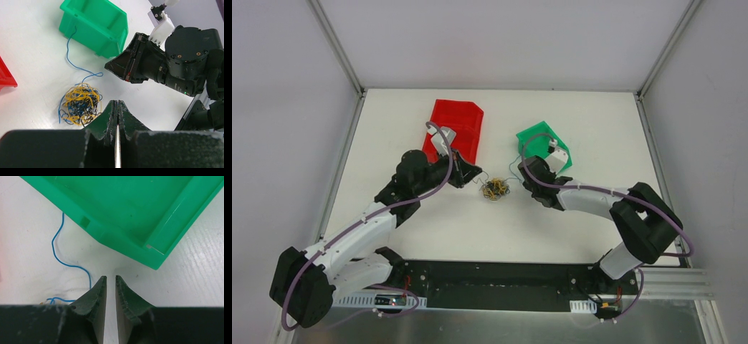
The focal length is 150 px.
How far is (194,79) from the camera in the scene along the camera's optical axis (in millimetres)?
231

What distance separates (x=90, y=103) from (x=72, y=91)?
0.049 metres

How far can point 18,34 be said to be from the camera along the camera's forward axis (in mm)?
332

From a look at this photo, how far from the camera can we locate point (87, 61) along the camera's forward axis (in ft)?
1.290

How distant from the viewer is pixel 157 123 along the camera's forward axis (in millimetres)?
433

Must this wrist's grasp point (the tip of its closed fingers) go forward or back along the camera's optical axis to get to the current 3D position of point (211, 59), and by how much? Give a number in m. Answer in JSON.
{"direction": "forward", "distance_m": 0.054}

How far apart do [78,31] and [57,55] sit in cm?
7.4

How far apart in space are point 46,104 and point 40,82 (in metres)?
0.048

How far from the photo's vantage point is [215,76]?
21.8 centimetres

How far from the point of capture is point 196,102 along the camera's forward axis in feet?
1.852

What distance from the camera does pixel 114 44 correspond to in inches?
14.26

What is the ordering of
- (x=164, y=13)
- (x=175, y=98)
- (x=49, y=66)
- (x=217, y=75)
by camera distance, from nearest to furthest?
1. (x=217, y=75)
2. (x=164, y=13)
3. (x=49, y=66)
4. (x=175, y=98)

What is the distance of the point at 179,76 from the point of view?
9.15 inches

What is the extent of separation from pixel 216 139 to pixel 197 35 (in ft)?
0.673

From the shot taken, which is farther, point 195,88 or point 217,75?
point 195,88

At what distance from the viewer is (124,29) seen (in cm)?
43.6

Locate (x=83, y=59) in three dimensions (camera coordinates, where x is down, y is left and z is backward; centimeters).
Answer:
(-6.2, 7.1, -38.9)

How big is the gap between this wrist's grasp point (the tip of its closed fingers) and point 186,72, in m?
0.128

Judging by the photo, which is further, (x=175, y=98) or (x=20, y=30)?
(x=175, y=98)

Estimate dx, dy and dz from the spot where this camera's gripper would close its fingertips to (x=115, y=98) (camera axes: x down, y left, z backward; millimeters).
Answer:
(16, -4, -244)

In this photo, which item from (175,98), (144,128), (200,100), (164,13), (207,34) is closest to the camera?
(144,128)

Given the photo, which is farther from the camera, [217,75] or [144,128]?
[217,75]

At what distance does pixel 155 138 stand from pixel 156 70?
259mm

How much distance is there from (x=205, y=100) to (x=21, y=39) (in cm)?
66.8

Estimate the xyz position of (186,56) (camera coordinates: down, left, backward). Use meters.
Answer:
(-0.035, -0.098, -0.194)

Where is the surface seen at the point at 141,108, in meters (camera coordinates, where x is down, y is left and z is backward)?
(0.068, -0.082, -0.423)

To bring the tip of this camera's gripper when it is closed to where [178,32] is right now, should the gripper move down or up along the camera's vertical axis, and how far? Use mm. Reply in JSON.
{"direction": "up", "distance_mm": 92}
